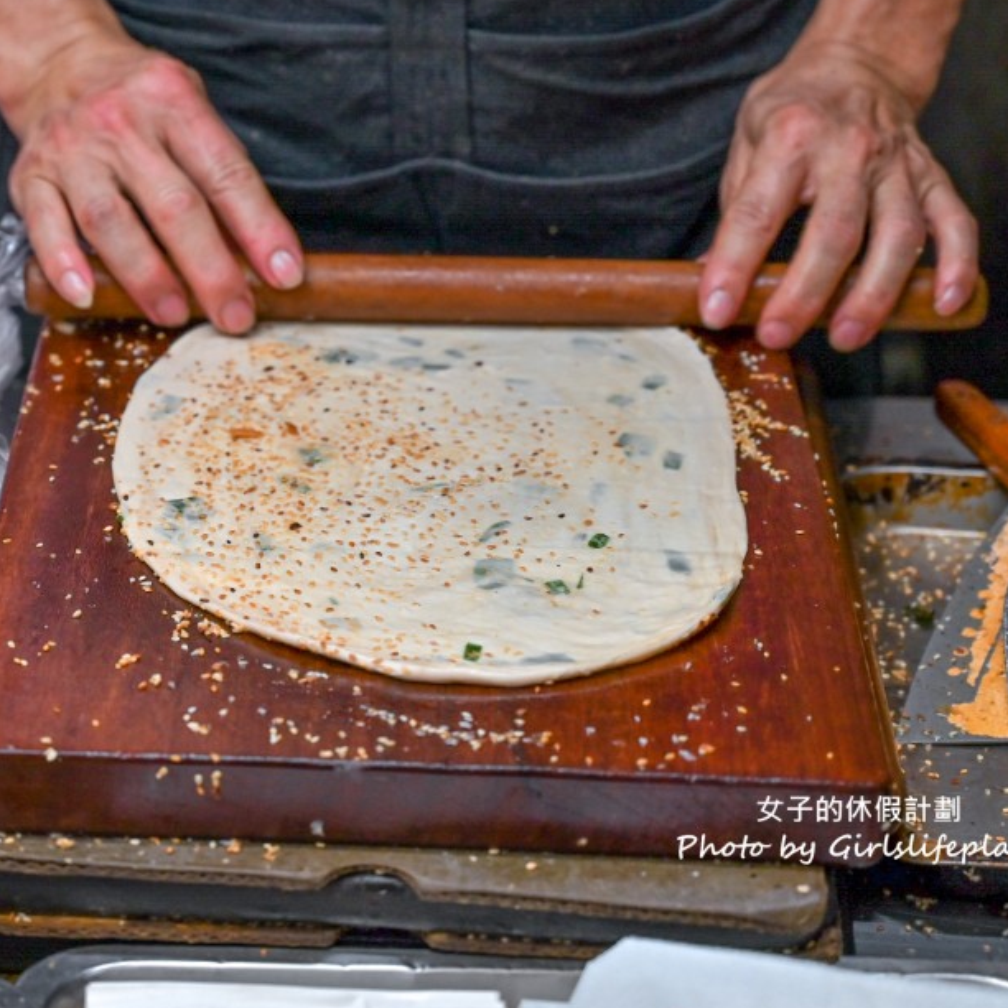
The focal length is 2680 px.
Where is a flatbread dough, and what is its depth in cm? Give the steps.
Location: (440, 493)
Edges: (114, 470), (740, 514)
Span in pixels = sqrt((740 - 114)^2 + (514 - 470)^2) = 628 px
True span: about 24.2 cm
Depth = focal length * true span / span in pixels = 2680 * 24.2 / 628 = 103.3 cm
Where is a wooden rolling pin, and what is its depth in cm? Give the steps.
Location: (491, 289)
Edges: (27, 289), (984, 297)
Span in pixels = sqrt((984 - 27)^2 + (297 - 289)^2) = 957 px
True span: about 40.3 cm
Depth = focal length * true span / span in pixels = 2680 * 40.3 / 957 = 112.9 cm
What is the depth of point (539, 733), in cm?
92.0
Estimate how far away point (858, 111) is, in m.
1.179
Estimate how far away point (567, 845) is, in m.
0.915
